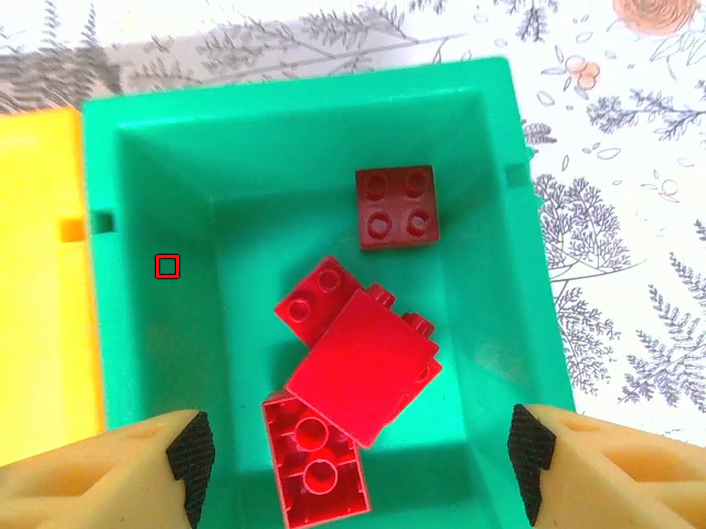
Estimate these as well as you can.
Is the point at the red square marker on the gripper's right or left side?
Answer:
left
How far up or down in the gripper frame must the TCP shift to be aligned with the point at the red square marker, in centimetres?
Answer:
1.2 cm up
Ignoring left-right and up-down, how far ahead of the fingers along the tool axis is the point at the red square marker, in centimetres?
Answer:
5.7 cm
